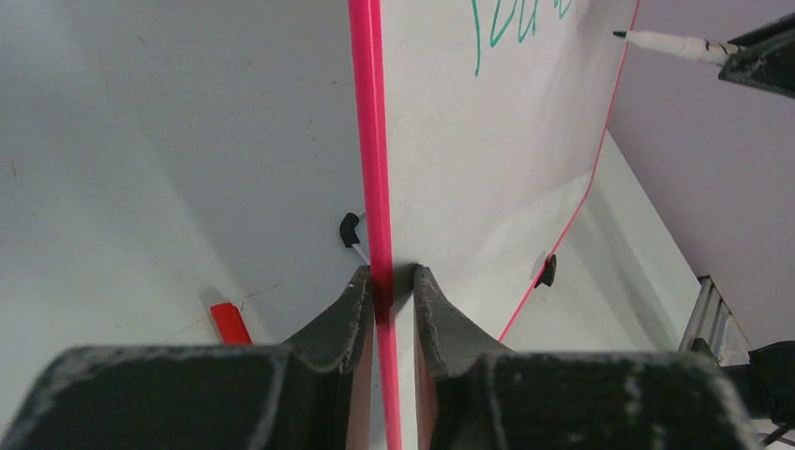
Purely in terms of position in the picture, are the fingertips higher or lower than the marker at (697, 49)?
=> The fingertips are lower in the picture.
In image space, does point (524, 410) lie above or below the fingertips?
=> Point (524, 410) appears below the fingertips in the image.
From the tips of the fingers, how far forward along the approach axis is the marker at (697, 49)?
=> Something like 12.2cm.
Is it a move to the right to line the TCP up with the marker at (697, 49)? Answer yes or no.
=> Yes
